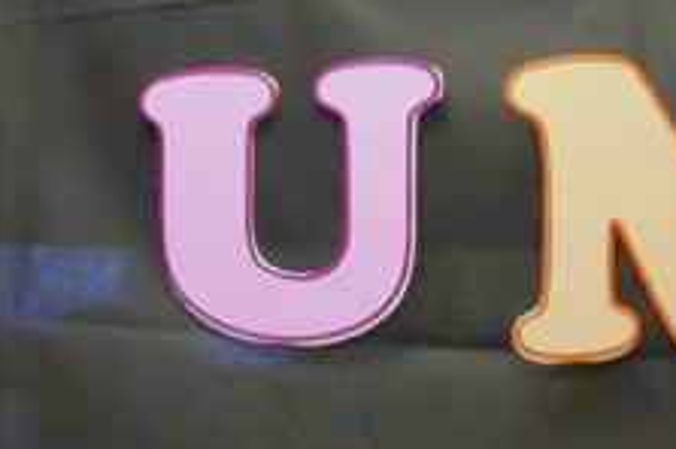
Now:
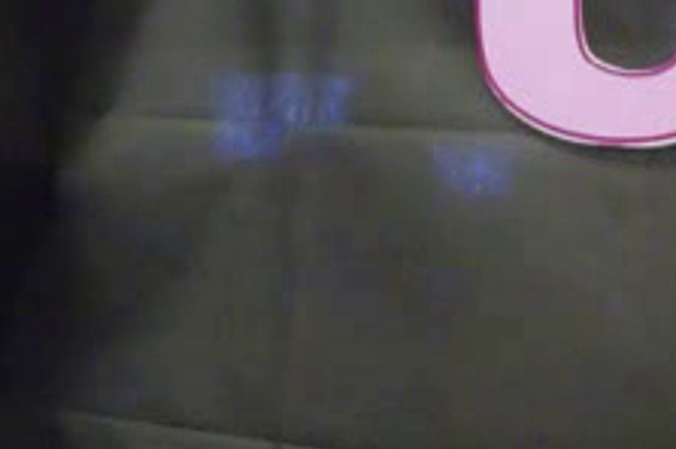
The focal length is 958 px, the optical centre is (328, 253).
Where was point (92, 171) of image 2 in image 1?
out of view
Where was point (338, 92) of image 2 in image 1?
[40, 286]
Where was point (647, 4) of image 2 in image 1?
[311, 210]
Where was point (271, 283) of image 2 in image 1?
out of view
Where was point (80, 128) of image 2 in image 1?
out of view
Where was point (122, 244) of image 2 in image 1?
out of view
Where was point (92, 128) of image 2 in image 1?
out of view
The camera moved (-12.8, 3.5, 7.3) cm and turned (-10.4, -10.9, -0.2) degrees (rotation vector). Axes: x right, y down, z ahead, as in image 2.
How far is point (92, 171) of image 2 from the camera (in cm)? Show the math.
Same point in image 1: out of view, so can't triangulate
Depth ≈ 90.6 cm
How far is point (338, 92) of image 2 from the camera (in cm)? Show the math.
Same point in image 1: (40, 286)
Lens distortion: too large to triangulate
Depth ≈ 90.1 cm
